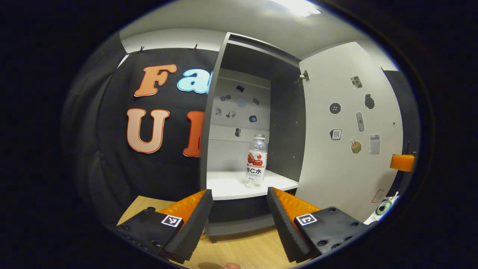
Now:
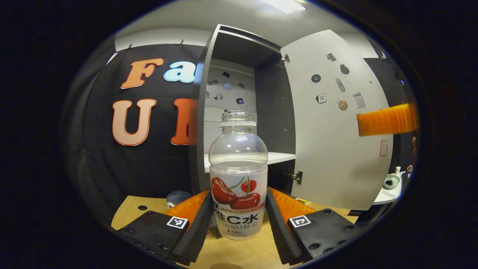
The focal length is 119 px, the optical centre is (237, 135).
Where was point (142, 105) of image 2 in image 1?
[155, 115]
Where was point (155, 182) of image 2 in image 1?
[166, 187]
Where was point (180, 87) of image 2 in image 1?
[194, 98]
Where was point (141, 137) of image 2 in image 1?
[155, 146]
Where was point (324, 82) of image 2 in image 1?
[343, 114]
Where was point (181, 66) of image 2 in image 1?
[195, 75]
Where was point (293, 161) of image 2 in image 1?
[295, 190]
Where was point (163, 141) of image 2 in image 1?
[175, 152]
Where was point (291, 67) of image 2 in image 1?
[309, 87]
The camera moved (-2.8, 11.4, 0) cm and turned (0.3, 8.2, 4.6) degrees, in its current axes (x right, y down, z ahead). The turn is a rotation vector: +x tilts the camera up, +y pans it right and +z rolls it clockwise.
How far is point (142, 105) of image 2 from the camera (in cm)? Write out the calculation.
In image 1: (155, 115)
Lens distortion: too large to triangulate
Estimated depth ~ 52.4 cm
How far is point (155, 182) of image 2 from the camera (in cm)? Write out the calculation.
In image 1: (166, 187)
Lens distortion: too large to triangulate
Estimated depth ~ 53.9 cm
